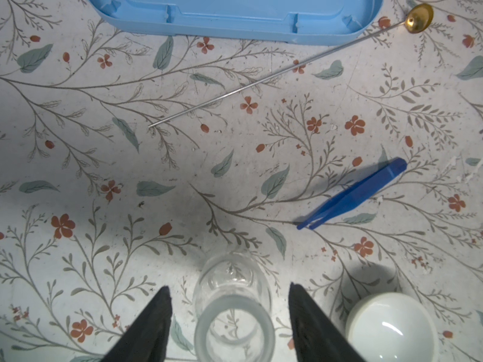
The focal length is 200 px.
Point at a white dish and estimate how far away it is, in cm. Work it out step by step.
Position in the image: (391, 332)
Endpoints: (346, 327), (435, 327)
Apparent span = 435 - 346 = 89 px
True span: about 6.2 cm
Depth = focal length * true span / apparent span = 200 * 6.2 / 89 = 13.9 cm
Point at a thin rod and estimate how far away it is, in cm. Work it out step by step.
Position in the image: (317, 57)
Endpoints: (149, 126), (404, 21)
Apparent span = sqrt((404 - 149)^2 + (126 - 21)^2) = 276 px
True span: about 24.1 cm
Depth = focal length * true span / apparent span = 200 * 24.1 / 276 = 17.5 cm
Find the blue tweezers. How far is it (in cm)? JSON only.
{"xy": [361, 191], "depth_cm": 15.4}
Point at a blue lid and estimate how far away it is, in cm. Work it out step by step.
Position in the image: (301, 21)
Endpoints: (108, 22), (371, 22)
Apparent span = 371 - 108 = 263 px
True span: about 21.7 cm
Depth = focal length * true span / apparent span = 200 * 21.7 / 263 = 16.5 cm
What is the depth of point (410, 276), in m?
0.167
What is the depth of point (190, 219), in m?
0.167
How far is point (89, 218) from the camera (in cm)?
16.5
